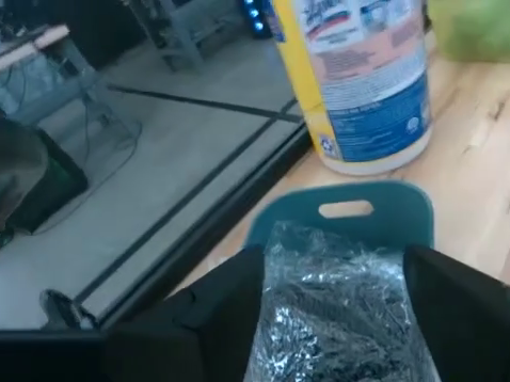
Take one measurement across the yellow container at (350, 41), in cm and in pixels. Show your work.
Actual size: about 9.9 cm
Edge pixels: (294, 88), (426, 80)
Apparent size = sqrt((426 - 294)^2 + (88 - 80)^2) = 132 px
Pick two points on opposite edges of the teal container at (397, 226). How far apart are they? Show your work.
Actual size: about 9.9 cm
Edge pixels: (261, 212), (433, 214)
Apparent size = sqrt((433 - 261)^2 + (214 - 212)^2) = 172 px
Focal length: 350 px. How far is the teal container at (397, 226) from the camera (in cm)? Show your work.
Depth = focal length * actual size / apparent size = 350 * 9.9 / 172 = 20.1 cm
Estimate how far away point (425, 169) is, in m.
0.28
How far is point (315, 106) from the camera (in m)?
0.26
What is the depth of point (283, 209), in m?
0.22
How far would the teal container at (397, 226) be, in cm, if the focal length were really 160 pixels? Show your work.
Depth = focal length * actual size / apparent size = 160 * 9.9 / 172 = 9.2 cm
